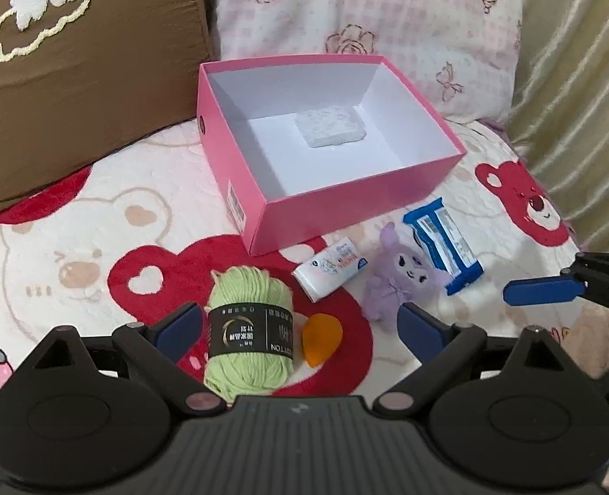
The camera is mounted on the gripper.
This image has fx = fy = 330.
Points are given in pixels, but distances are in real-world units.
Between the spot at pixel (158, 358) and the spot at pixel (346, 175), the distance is 405 mm.
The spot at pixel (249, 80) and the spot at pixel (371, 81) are 215 mm apart.
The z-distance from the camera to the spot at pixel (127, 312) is 294 mm.
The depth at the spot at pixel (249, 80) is 376 mm.
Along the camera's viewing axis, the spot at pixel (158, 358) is 74 mm out.
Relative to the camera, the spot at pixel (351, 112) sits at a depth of 473 mm.
